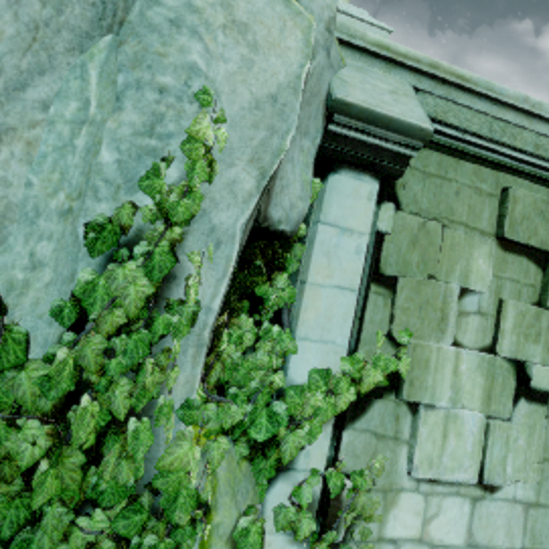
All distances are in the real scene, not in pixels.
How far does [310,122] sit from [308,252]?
3.51ft

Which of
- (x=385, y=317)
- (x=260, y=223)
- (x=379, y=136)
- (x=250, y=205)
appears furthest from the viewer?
(x=385, y=317)

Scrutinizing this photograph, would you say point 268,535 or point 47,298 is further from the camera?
point 268,535

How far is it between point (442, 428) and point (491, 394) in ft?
2.03

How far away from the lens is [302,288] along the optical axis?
5.25 meters

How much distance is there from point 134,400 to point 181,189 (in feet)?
3.20

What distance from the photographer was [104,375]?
2.96 m

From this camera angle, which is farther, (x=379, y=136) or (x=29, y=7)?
(x=379, y=136)

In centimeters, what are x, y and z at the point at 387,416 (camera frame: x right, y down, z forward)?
(103, 120, 596)

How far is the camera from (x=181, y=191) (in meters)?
3.06

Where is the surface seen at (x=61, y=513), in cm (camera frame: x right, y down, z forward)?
(-81, 89, 285)

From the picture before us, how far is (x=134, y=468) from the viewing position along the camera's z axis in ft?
10.7

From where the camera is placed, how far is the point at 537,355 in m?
6.32

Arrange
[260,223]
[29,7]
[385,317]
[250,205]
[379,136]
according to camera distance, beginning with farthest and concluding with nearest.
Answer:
[385,317] > [379,136] > [260,223] > [250,205] > [29,7]

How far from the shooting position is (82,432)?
286 cm

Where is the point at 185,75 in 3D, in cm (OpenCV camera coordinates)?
(-44, -100, 316)

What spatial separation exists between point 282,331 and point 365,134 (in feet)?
5.42

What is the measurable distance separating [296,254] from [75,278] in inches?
87.9

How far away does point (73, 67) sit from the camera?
3.02 m

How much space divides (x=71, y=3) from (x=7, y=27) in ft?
1.12

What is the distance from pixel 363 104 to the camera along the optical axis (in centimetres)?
486

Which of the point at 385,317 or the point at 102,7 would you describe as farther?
the point at 385,317

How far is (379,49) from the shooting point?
543 cm
